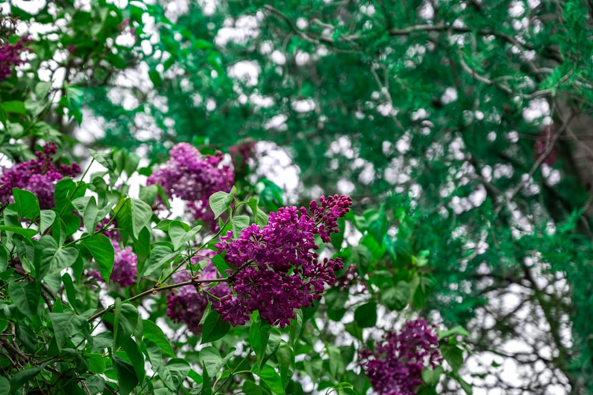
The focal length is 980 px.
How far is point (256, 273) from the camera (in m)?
1.018
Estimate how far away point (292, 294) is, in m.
1.019
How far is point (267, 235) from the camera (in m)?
1.012
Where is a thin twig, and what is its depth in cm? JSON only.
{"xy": [161, 288], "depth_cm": 104.1}
